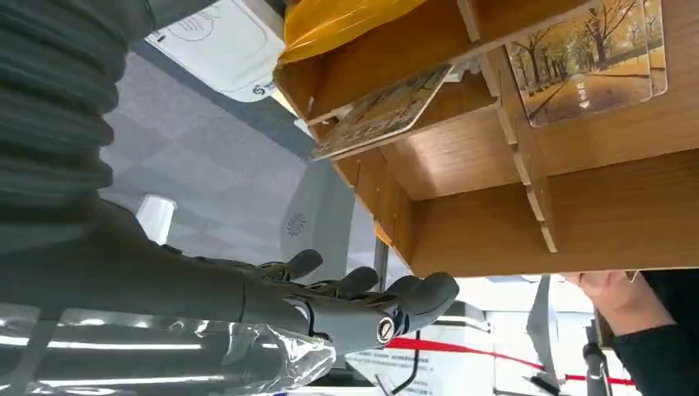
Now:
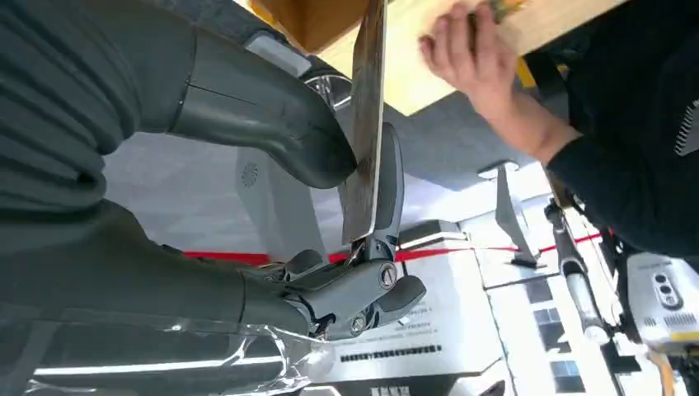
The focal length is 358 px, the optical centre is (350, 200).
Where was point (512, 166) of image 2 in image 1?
[558, 277]
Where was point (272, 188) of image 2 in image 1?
[313, 245]
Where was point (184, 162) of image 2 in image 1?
[241, 182]
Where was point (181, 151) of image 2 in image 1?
[243, 172]
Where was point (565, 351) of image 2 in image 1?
out of view
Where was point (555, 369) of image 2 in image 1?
out of view
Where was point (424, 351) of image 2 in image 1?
out of view
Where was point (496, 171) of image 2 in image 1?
[540, 276]
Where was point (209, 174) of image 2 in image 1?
[260, 198]
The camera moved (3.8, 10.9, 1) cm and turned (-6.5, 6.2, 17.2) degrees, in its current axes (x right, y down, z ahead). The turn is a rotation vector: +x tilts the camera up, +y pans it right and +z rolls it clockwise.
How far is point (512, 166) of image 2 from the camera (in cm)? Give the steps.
In image 1: (558, 277)
Lens distortion: small
With the camera's turn undone = (558, 277) rotated by (6.5, -6.2, -17.2) degrees = (515, 178)
Disparity in y = 178 - 166 = 12 px
Pixels from centre = 178 - 200 = -22 px
Depth = (focal length × move down - pixels from centre × move ahead) / disparity = (358 × 10.9 - (-22) × 1) / 12 = (3902.2 - (-22)) / 12 = 3924.2 / 12 = 327.0 cm
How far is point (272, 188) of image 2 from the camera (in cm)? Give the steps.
In image 1: (313, 245)
Lens distortion: small
With the camera's turn undone = (313, 245) rotated by (6.5, -6.2, -17.2) degrees = (283, 220)
Disparity in y = 220 - 188 = 32 px
Pixels from centre = 220 - 200 = 20 px
Depth = (focal length × move down - pixels from centre × move ahead) / disparity = (358 × 10.9 - 20 × 1) / 32 = (3902.2 - 20) / 32 = 3882.2 / 32 = 121.3 cm
